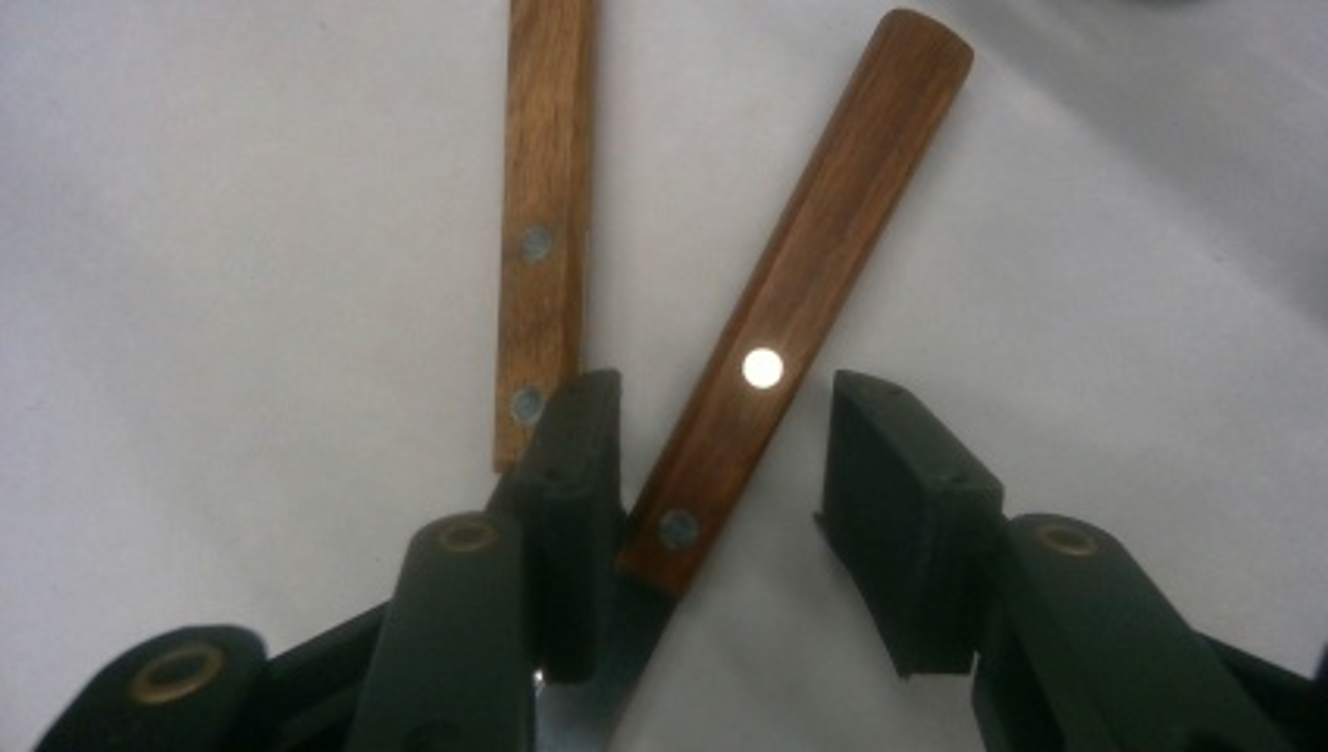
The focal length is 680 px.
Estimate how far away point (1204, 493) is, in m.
0.101
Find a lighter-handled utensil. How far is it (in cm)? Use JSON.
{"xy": [540, 220], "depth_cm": 11.3}
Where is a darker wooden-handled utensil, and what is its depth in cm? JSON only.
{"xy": [793, 296], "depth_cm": 10.5}
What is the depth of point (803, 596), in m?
0.109
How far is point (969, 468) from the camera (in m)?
0.070
